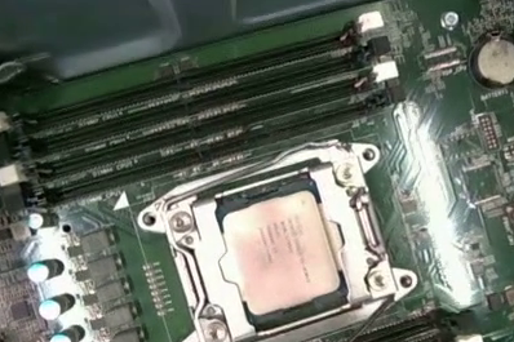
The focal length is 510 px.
| object width the chip located at [280, 265] (inches) | 1.7 |
| the motherboard located at [137, 247] z-depth (inches) | 8.1 |
| the chip located at [280, 265] depth (from camera) (inches) | 8.1 |
